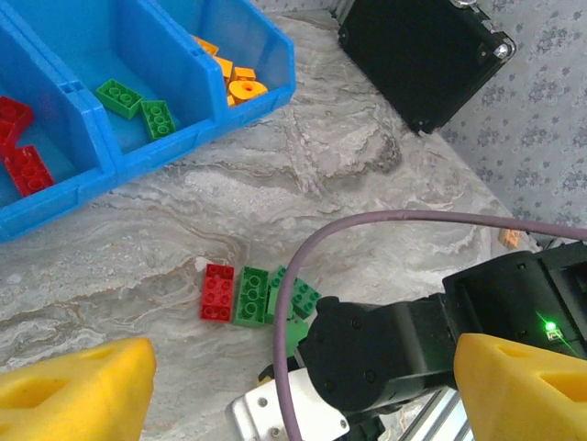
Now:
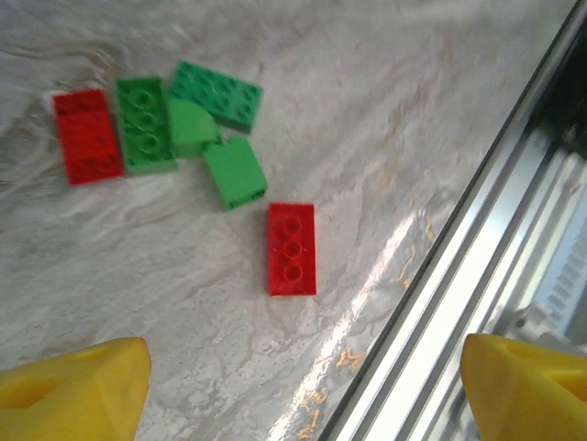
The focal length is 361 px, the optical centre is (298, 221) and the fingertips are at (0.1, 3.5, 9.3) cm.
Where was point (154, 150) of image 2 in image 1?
[253, 313]
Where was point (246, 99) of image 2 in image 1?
[311, 299]
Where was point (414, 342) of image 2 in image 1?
out of view
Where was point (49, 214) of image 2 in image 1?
[174, 331]
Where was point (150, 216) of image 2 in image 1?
[232, 353]
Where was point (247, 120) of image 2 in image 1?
[308, 312]
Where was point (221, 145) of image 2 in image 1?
[290, 322]
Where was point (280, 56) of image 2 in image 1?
[332, 276]
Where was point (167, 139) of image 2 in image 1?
[262, 308]
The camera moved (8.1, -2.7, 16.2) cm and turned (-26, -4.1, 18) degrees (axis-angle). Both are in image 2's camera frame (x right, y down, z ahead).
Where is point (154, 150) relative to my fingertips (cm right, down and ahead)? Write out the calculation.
Match in image 1: (253, 313)
Lens distortion: small
With the camera's turn undone = (253, 313) rotated by (26, 4.1, -18) degrees = (284, 154)
Parallax in x = 284 - 154 = 130 px
Pixels from centre = 284 - 298 = -14 px
Depth = (focal length · move right - pixels from centre · move ahead) / parallax = (361 · 8.1 - (-14) · 16.2) / 130 = (2924.1 - (-226.8)) / 130 = 3150.9 / 130 = 24.2 cm
Right of the camera = (x - centre x) · depth / focal length = (154 - 298) · 24.2 / 361 = -9.7 cm
Down from the camera = (y - centre y) · depth / focal length = (150 - 221) · 24.2 / 361 = -4.8 cm
From the fingertips = (right, down, depth) - fingertips = (-9.7, -4.8, 24.2) - (0.1, 3.5, 9.3) = (-9.8, -8.3, 14.9) cm
Between the fingers? no
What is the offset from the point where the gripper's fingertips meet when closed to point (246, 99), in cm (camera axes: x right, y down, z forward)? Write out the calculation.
Match in image 1: (311, 299)
Lens distortion: small
With the camera's turn undone = (311, 299) rotated by (26, 4.1, -18) degrees = (335, 123)
Parallax in x = 335 - 246 = 89 px
Pixels from centre = 335 - 298 = 37 px
Depth = (focal length · move right - pixels from centre · move ahead) / parallax = (361 · 8.1 - 37 · 16.2) / 89 = (2924.1 - 599.4) / 89 = 2324.7 / 89 = 26.1 cm
Right of the camera = (x - centre x) · depth / focal length = (246 - 298) · 26.1 / 361 = -3.8 cm
Down from the camera = (y - centre y) · depth / focal length = (99 - 221) · 26.1 / 361 = -8.8 cm
From the fingertips = (right, down, depth) - fingertips = (-3.8, -8.8, 26.1) - (0.1, 3.5, 9.3) = (-3.9, -12.3, 16.8) cm
Between the fingers? no
